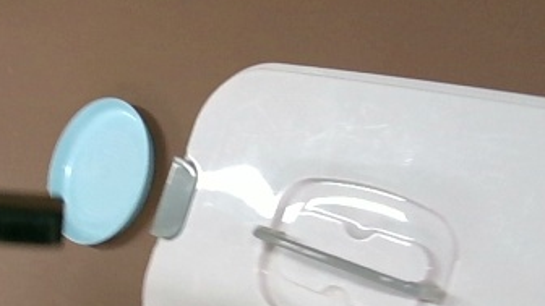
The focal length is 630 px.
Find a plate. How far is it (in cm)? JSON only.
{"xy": [101, 170], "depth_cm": 77.8}
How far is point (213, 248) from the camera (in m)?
0.460
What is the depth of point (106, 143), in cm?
78.1
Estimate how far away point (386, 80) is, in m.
0.396
